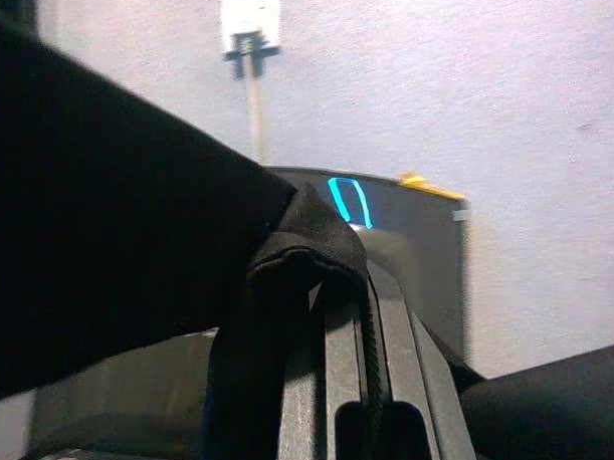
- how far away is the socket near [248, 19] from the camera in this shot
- about 59.2 centimetres
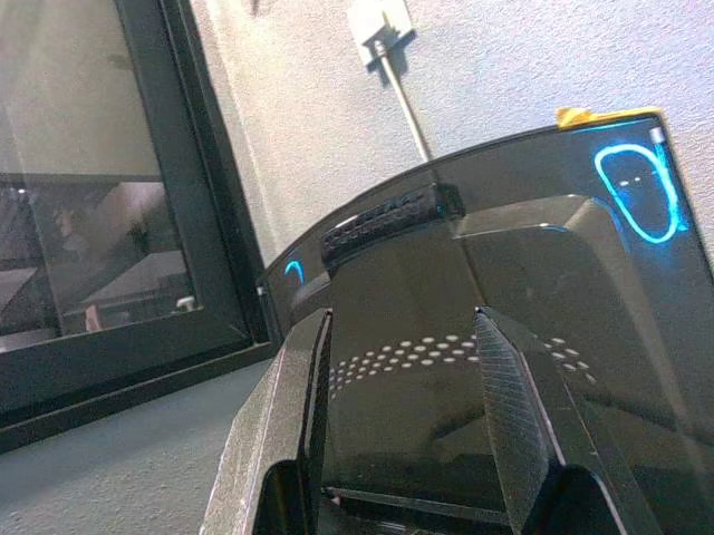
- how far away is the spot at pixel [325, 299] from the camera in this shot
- about 48.0 centimetres
